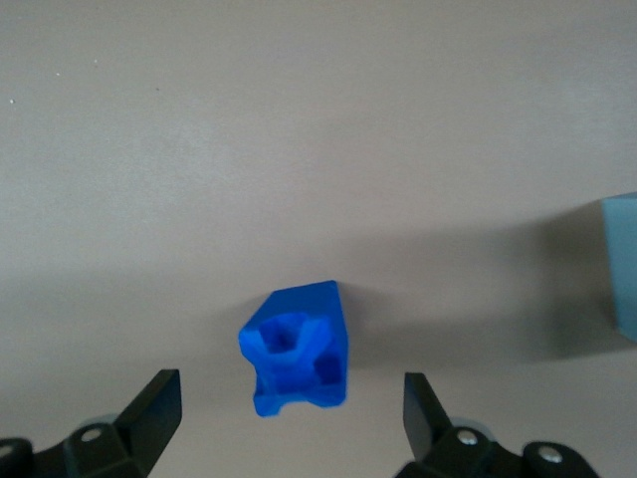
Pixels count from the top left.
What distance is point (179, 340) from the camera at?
~10.6 in

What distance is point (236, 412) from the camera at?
~10.7 in

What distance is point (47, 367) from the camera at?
~11.0 in

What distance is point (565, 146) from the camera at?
~9.4 in

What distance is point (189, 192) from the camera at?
~10.1 in

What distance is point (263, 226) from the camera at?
~10.1 in

